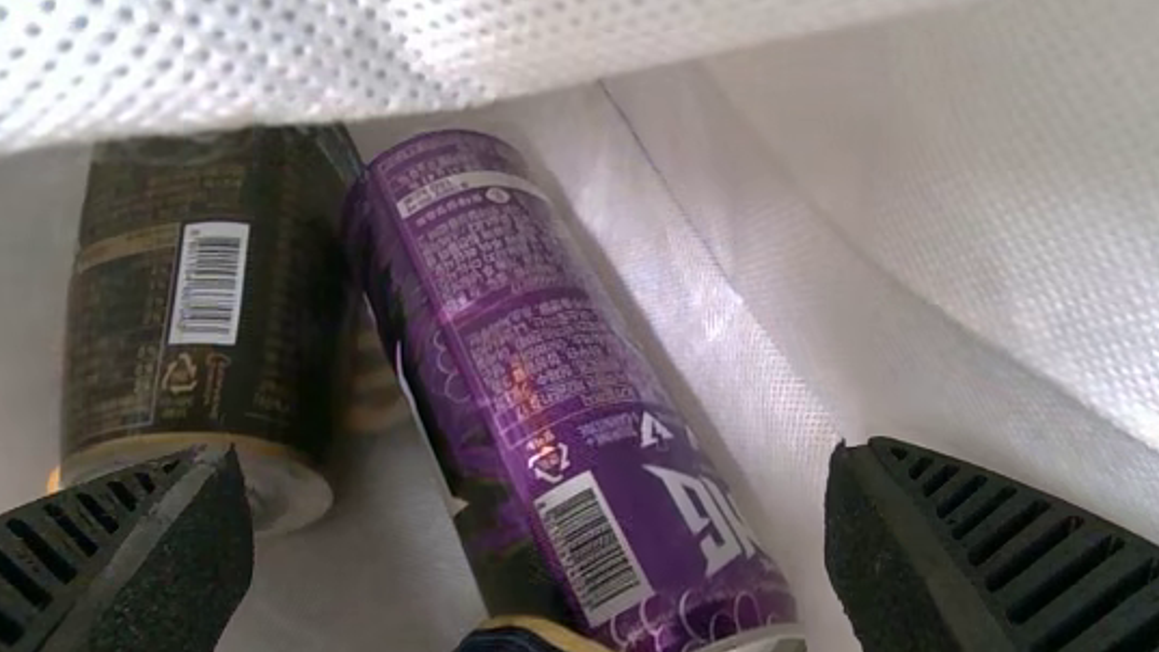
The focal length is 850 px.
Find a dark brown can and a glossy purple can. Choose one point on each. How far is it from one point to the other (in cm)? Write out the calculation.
Dark brown can: at (199, 307), depth ≈ 20.1 cm
Glossy purple can: at (555, 391), depth ≈ 16.9 cm
Difference across the image ≈ 8.9 cm
Depth difference = 20.1 - 16.9 = 3.2 cm
Distance = sqrt(difference across the image^2 + depth difference^2) = sqrt(8.9^2 + 3.2^2) = 9.5 cm
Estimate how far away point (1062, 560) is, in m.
0.08
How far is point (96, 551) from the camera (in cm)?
8.9
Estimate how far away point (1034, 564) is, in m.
0.08
